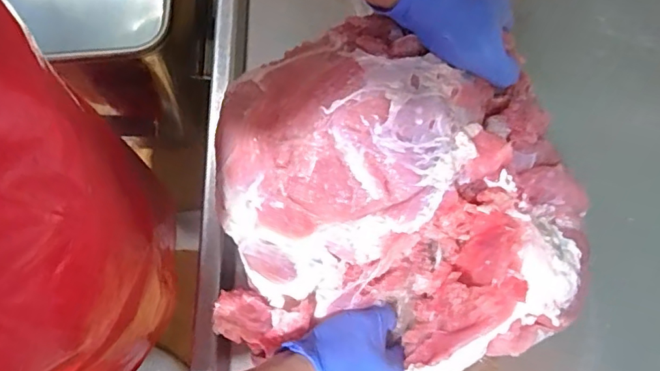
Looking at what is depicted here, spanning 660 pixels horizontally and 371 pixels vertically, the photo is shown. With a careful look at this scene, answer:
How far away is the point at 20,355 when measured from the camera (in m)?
0.288

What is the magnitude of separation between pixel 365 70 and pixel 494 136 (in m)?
0.126

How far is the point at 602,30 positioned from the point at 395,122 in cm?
50.4

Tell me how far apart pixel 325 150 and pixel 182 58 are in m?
0.913

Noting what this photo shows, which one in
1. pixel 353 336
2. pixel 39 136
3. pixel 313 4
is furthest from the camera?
pixel 313 4

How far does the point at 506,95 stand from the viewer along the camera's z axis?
49.6 centimetres

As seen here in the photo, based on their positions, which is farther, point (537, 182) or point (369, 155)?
point (537, 182)

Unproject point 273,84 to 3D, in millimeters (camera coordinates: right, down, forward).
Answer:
(-50, -87, 453)

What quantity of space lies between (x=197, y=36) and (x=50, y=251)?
1.079 meters

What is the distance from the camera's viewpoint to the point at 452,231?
0.438 meters

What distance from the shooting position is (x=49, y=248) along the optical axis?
11.51 inches

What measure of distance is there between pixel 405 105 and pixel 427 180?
0.204 feet

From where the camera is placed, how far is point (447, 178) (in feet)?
1.385

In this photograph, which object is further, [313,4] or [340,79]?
[313,4]

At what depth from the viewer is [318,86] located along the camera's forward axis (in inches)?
17.06

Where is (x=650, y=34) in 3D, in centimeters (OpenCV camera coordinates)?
(45.1, -21.2, 77.1)

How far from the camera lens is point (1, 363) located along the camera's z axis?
26.9 centimetres

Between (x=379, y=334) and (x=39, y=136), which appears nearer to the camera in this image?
(x=39, y=136)

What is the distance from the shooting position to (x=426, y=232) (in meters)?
0.452

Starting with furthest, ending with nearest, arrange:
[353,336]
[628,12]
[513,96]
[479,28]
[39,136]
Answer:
[628,12]
[513,96]
[479,28]
[353,336]
[39,136]

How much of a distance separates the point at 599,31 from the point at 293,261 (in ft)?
1.894

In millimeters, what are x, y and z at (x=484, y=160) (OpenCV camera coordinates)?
(131, -21, 452)

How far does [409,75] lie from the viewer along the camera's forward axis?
17.11 inches
